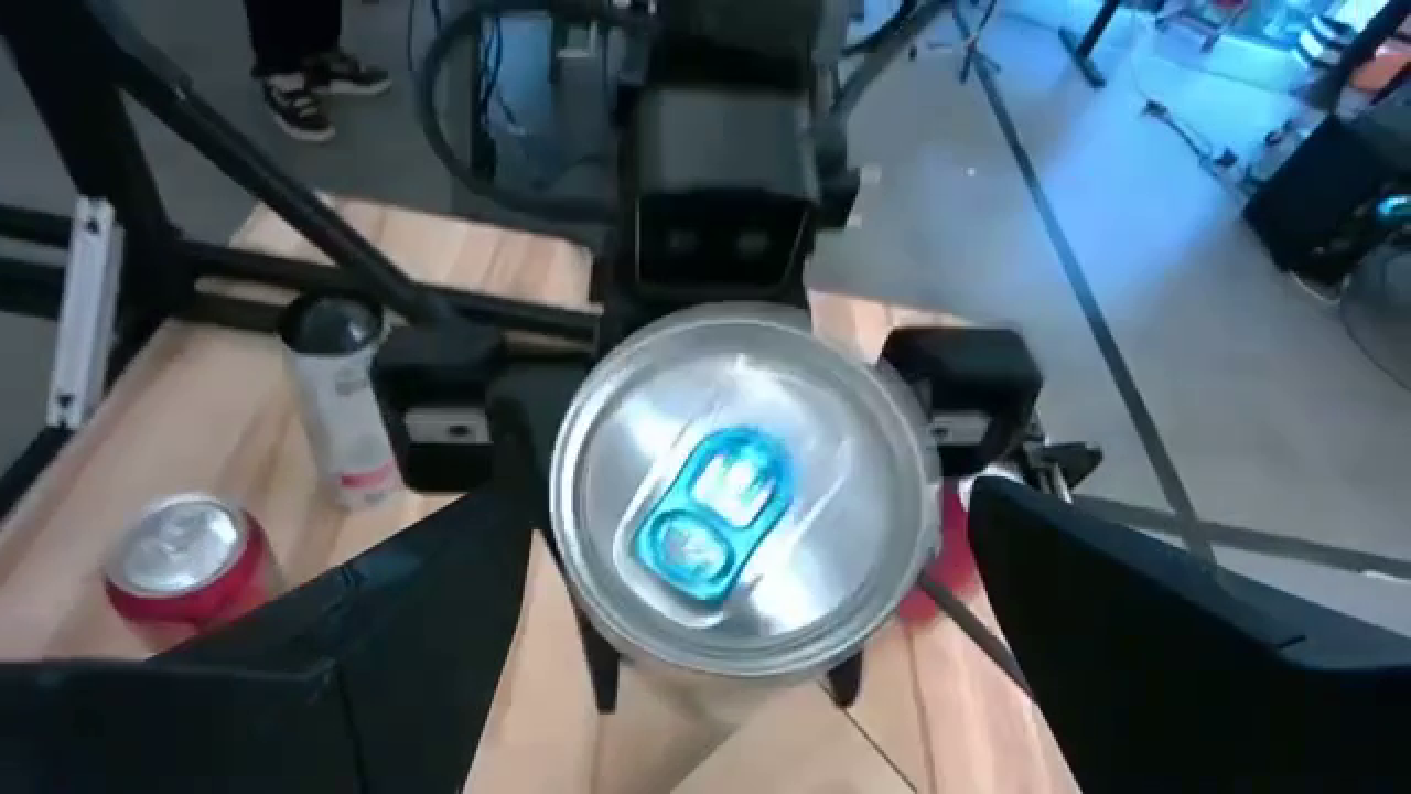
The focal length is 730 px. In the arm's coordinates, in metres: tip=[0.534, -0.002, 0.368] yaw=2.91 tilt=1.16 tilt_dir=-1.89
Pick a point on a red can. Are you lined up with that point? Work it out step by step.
Red can: pixel (192, 572)
Where the gripper would land, going straight down: (767, 518)
Error right in the image ~ -0.193 m
Error up in the image ~ 0.110 m (measured parallel to the ground, though from here the point appears below the landing spot)
Image right, in the arm's axes = (cos(yaw), sin(yaw)) = (cos(2.91), sin(2.91)) = (-0.973, 0.230)
Image up, in the arm's axes = (-sin(yaw), cos(yaw)) = (-0.230, -0.973)
Move = error right * image right + error up * image up = -0.193 * (-0.973, 0.230) + 0.110 * (-0.230, -0.973) = (0.162, -0.151) m
New position = tip + move = (0.534, -0.002) + (0.162, -0.151) = (0.696, -0.153) m
Distance to move = sqrt(0.162**2 + (-0.151)**2) = 0.221 m
Lined up (within 0.02 m)? 0.221 >= 0.02, so no
